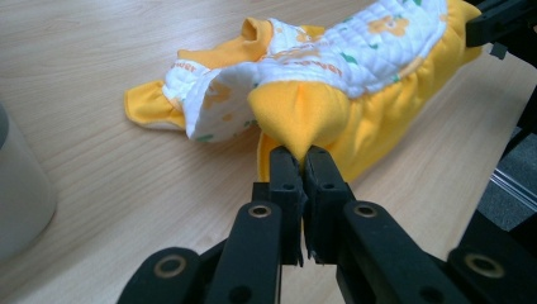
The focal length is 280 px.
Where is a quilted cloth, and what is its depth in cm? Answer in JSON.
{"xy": [332, 86], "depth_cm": 14.9}
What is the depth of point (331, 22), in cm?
38.9
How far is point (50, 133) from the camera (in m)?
0.21
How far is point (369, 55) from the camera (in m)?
0.18
